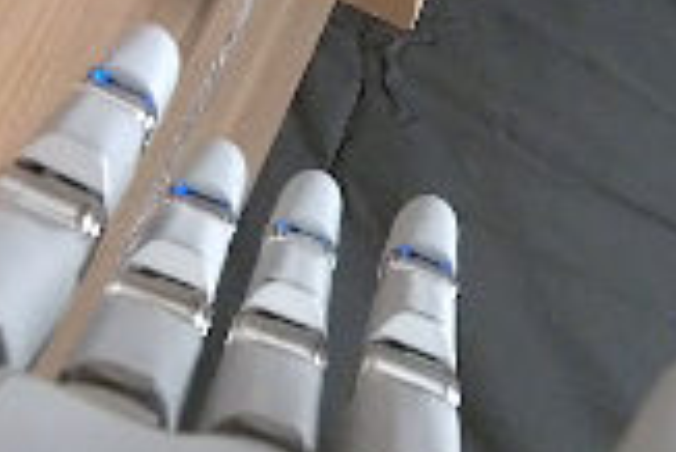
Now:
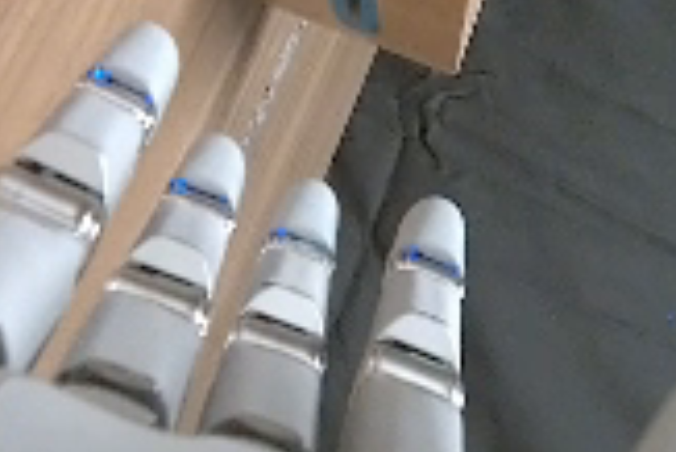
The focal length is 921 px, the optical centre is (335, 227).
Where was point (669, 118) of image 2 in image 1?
[621, 71]
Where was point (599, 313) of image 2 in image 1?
[543, 258]
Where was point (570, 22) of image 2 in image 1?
out of view
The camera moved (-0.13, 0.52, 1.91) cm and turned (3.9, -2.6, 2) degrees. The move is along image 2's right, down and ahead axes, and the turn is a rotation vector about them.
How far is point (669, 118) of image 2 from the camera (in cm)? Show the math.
Same point in image 1: (621, 71)
Lens distortion: small, but non-square pixels can throw off triangulation
Estimated depth ≈ 81.5 cm
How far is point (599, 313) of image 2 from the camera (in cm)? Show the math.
Same point in image 1: (543, 258)
Lens distortion: small, but non-square pixels can throw off triangulation
Estimated depth ≈ 73.0 cm
